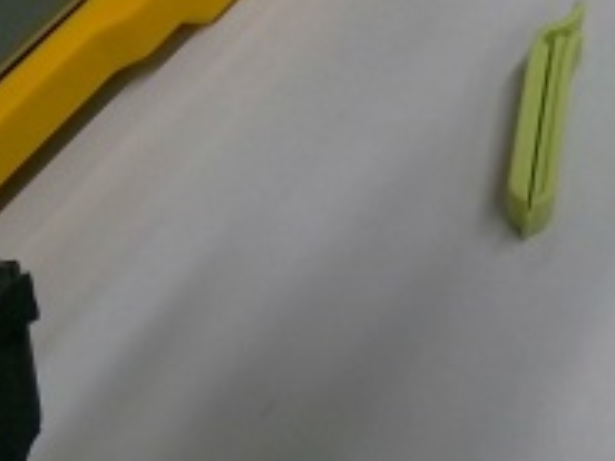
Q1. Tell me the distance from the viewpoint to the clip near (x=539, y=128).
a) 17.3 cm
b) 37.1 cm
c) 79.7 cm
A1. a

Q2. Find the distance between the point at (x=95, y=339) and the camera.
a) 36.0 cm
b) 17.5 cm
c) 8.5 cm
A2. b

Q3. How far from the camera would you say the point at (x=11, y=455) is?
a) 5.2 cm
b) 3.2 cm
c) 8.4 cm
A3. c

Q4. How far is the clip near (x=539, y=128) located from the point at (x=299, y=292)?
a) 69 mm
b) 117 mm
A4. a

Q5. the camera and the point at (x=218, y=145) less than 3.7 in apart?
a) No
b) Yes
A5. a

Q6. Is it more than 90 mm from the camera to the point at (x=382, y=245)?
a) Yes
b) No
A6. a

